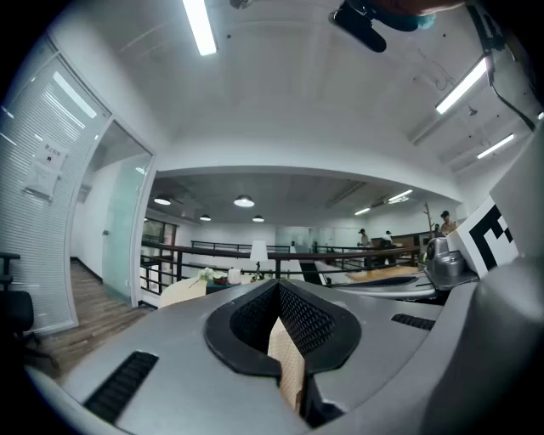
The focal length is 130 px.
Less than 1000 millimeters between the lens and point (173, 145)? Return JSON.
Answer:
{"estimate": false}
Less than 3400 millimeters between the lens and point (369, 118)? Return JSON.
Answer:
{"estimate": true}
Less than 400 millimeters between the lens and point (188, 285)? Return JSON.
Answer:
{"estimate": false}
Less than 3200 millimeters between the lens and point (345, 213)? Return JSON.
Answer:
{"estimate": false}
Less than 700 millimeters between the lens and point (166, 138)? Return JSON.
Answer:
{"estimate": false}
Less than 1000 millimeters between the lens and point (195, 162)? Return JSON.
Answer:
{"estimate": false}
